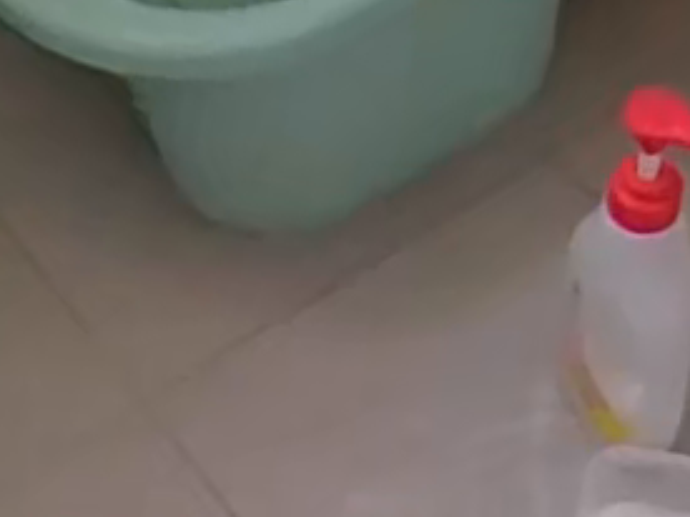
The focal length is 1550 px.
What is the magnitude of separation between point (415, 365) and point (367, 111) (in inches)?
5.69

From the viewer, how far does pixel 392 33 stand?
0.820 m

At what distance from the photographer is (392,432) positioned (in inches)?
34.12

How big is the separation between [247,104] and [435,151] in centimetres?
13.1

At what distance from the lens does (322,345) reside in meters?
0.895

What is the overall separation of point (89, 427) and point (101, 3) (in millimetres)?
234

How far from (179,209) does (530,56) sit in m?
0.234

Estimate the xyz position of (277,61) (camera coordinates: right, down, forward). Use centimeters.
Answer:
(-3.4, -10.2, 83.5)

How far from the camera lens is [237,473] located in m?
0.874

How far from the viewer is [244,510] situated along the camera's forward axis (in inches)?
34.12

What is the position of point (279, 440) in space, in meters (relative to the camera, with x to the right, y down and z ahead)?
(-0.036, 0.102, 0.877)

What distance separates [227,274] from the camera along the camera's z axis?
0.931m

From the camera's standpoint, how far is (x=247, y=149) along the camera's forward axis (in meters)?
0.861

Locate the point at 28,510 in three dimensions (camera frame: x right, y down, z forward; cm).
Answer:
(-17.3, 14.0, 87.3)

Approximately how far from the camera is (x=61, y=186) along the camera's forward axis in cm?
98.1

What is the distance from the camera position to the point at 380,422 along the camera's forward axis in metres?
0.870

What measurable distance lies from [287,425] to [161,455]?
72 millimetres

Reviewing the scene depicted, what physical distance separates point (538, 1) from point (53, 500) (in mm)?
398
